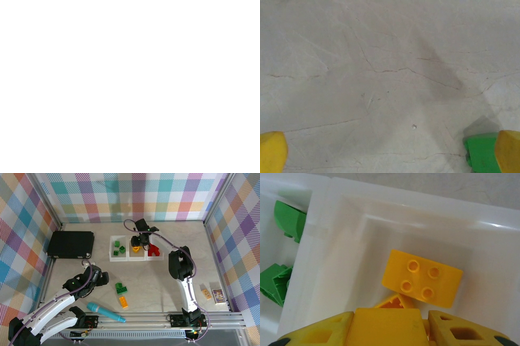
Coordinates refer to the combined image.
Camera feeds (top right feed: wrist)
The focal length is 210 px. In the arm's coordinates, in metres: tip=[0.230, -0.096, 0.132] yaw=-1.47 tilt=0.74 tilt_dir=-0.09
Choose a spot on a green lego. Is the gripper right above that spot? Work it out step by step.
Green lego: at (482, 152)
Going straight down, the gripper lands at: (369, 131)
Offset right in the picture ≈ 0.105 m
Offset up in the picture ≈ -0.020 m
Picture right, in the arm's axes = (cos(yaw), sin(yaw)) = (cos(-1.47), sin(-1.47)) = (0.101, -0.995)
Picture up, in the arm's axes = (-sin(yaw), cos(yaw)) = (0.995, 0.101)
Move = offset right · picture right + offset up · picture up = 0.105 · (0.101, -0.995) + (-0.020) · (0.995, 0.101) = (-0.009, -0.106) m
Target = tip + move = (0.230, -0.096) + (-0.009, -0.106) = (0.221, -0.202) m
Distance to move = √((-0.009)² + (-0.106)²) = 0.106 m
Lined up (within 0.02 m)? 0.106 ≥ 0.02, so no
